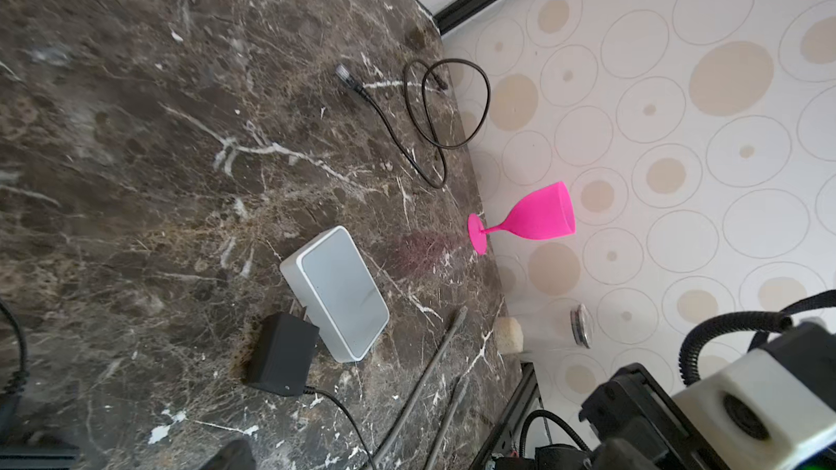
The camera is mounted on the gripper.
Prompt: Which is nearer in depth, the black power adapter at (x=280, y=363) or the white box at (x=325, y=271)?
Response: The black power adapter at (x=280, y=363) and the white box at (x=325, y=271) differ in depth, and the closer of them is the black power adapter.

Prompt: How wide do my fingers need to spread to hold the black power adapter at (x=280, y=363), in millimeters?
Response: The physical width of the black power adapter at (x=280, y=363) comes out to 40 mm.

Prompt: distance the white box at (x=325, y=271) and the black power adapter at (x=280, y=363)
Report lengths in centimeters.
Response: The Euclidean distance from the white box at (x=325, y=271) to the black power adapter at (x=280, y=363) measures 8.1 cm.

